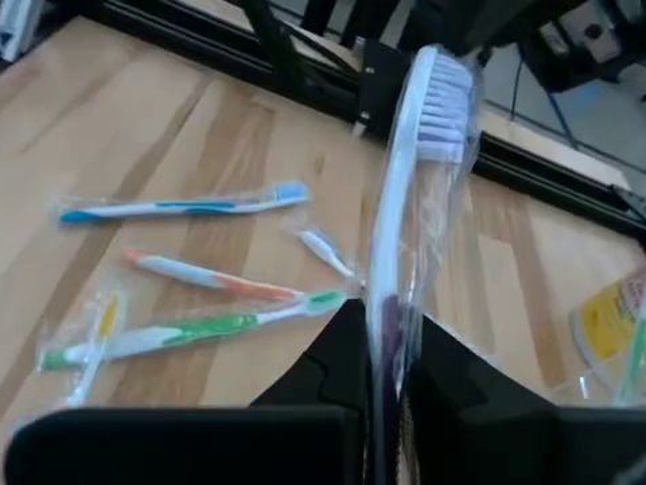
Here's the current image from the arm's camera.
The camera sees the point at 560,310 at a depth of 424 millimetres.
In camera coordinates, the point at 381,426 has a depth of 76 millimetres.
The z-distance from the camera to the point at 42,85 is 367 millimetres.
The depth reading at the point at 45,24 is 415 millimetres.
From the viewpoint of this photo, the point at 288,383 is 66 millimetres away.
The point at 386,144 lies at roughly 490 millimetres from the camera.
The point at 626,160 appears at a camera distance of 3063 millimetres.
